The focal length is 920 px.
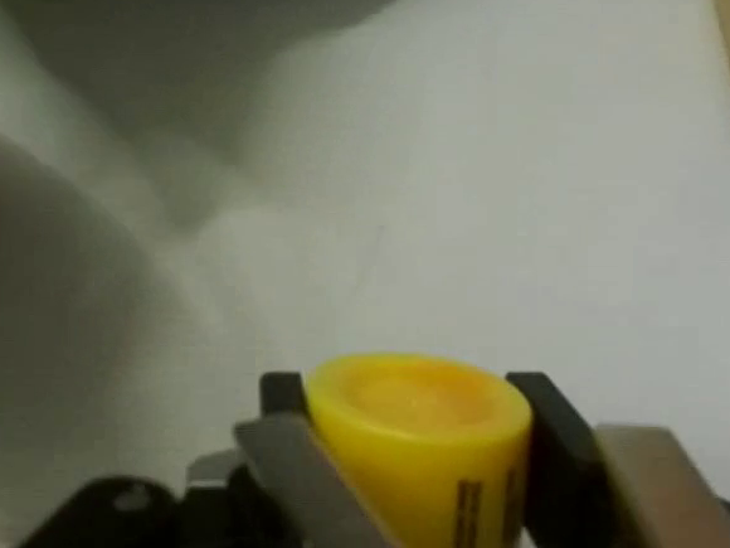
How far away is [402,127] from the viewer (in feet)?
0.69

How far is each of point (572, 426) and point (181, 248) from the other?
0.10 m

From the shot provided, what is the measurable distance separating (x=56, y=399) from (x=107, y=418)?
0.045 ft

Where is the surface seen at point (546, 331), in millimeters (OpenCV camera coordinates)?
(46, 15, 244)

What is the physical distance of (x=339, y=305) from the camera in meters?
0.23

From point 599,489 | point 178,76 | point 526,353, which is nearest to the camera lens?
point 599,489

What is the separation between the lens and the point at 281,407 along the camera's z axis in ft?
0.49

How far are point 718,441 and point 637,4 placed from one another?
5.17 inches

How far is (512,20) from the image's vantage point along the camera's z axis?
205 mm

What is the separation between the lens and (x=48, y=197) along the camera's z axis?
7.71 inches

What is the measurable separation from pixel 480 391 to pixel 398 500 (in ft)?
0.09

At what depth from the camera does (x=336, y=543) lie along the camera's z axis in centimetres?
9.8

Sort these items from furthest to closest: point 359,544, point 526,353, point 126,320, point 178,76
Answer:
1. point 526,353
2. point 126,320
3. point 178,76
4. point 359,544

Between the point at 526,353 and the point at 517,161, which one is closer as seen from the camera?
the point at 517,161

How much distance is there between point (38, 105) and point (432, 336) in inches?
4.35

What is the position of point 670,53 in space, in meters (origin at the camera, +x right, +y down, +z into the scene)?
(0.066, -0.049, 0.217)

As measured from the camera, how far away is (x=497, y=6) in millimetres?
202

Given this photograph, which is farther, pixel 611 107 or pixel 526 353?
pixel 526 353

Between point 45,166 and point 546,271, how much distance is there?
0.403ft

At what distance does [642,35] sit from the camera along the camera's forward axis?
0.21m

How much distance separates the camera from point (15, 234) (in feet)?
0.65

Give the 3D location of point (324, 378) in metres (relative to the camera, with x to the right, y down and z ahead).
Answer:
(-0.007, 0.017, 0.151)

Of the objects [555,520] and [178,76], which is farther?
[178,76]
